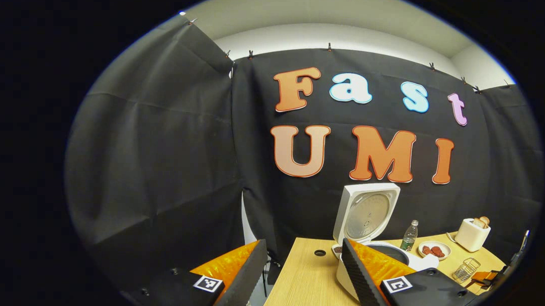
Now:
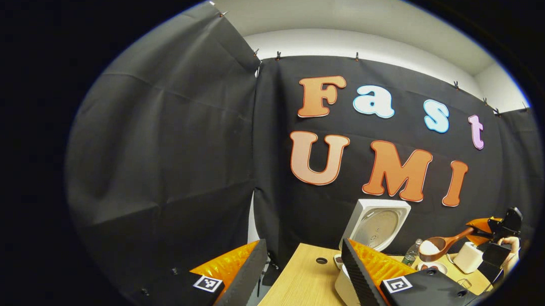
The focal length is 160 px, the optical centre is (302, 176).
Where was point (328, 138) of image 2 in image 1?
[308, 130]
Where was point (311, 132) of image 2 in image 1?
[291, 125]
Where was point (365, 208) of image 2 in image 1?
[352, 194]
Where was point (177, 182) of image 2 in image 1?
[165, 191]
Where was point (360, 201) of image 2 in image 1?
[346, 187]
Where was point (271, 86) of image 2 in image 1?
[246, 85]
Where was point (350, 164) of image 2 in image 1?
[333, 152]
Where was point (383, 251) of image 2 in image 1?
[379, 238]
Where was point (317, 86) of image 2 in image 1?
[292, 79]
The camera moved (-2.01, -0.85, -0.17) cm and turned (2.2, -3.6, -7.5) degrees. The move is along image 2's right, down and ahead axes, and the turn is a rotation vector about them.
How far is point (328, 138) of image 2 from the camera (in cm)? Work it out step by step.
Match in image 1: (308, 130)
Lens distortion: too large to triangulate
Depth ≈ 83.5 cm
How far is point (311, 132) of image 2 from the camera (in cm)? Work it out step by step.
Match in image 1: (291, 125)
Lens distortion: too large to triangulate
Depth ≈ 86.7 cm
